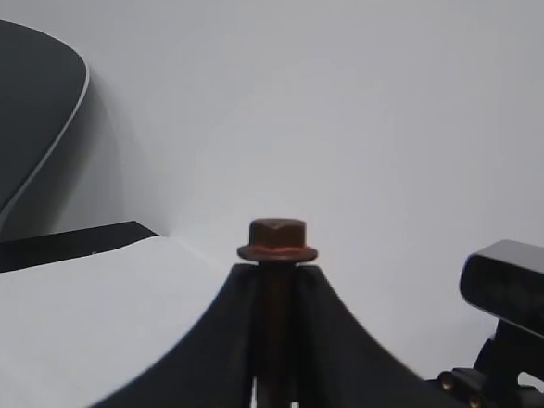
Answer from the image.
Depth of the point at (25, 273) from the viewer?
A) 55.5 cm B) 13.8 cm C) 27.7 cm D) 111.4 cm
A
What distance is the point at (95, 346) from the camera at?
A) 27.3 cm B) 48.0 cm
B
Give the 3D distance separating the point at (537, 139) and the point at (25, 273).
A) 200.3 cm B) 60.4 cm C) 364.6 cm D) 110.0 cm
B
